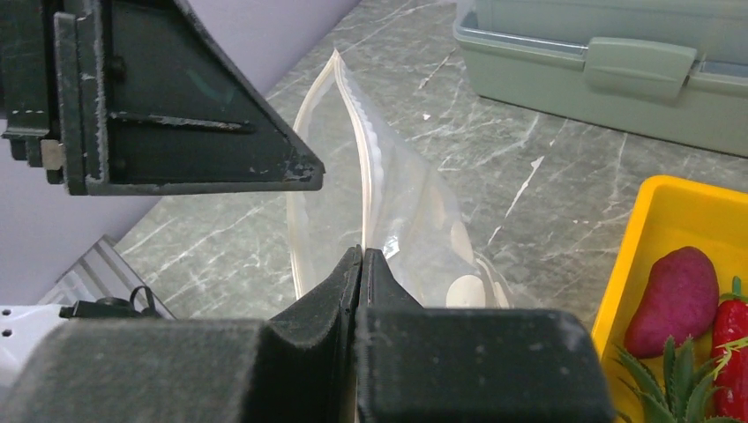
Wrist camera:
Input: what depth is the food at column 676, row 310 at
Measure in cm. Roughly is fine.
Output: 31 cm
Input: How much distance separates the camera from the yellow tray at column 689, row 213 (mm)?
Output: 363 mm
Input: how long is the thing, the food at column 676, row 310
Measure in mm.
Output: 100 mm
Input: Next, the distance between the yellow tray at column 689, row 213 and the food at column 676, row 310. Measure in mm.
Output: 108 mm
